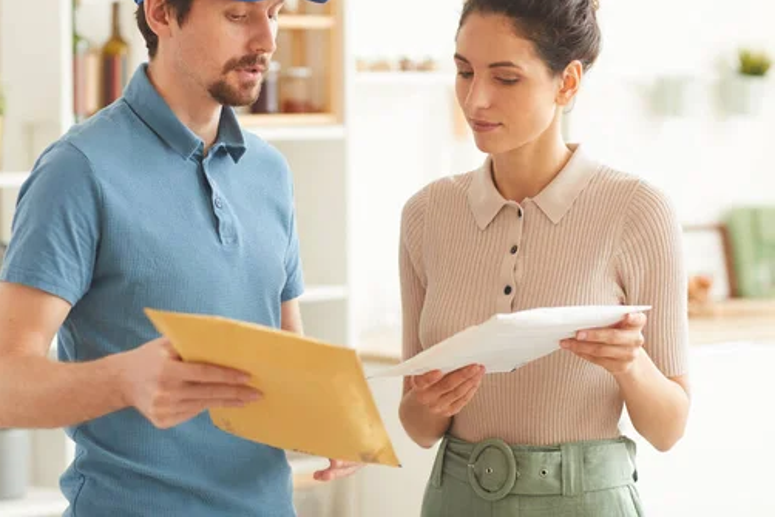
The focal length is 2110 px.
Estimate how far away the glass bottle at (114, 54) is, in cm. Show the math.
Endpoints: (118, 1), (106, 106)
Real span: about 28.4 cm
Span in the image = sqrt((118 - 106)^2 + (106 - 1)^2) = 106 px
Depth = focal length * real span / span in the image = 2110 * 28.4 / 106 = 565.3 cm
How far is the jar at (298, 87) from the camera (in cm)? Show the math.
Endpoints: (297, 66), (297, 114)
Real span: about 13.6 cm
Span in the image = 114 - 66 = 48 px
Depth = focal length * real span / span in the image = 2110 * 13.6 / 48 = 597.8 cm
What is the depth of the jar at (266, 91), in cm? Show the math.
Endpoints: (277, 61), (254, 114)
Real span: about 16.1 cm
Span in the image = sqrt((277 - 254)^2 + (114 - 61)^2) = 58 px
Depth = focal length * real span / span in the image = 2110 * 16.1 / 58 = 585.7 cm
